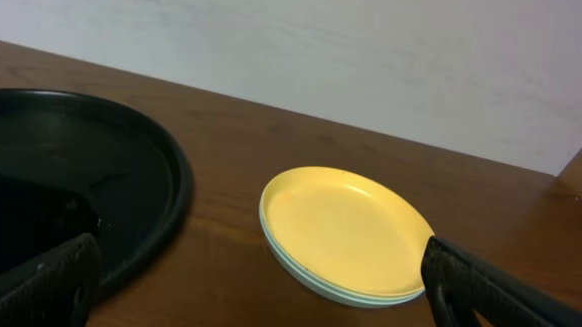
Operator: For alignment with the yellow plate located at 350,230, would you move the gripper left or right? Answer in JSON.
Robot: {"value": "right"}
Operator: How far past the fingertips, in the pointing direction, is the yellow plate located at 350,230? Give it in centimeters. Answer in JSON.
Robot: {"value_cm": 21.0}
